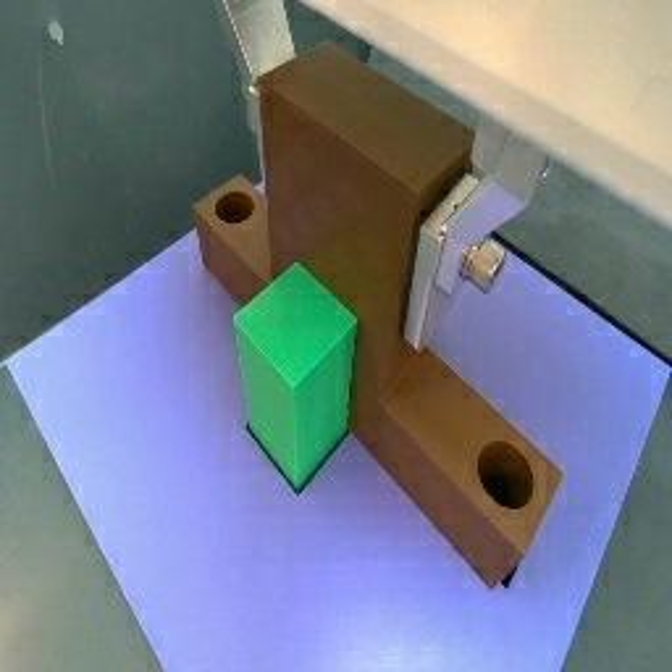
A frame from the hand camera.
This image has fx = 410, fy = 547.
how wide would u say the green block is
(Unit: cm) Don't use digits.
four centimetres
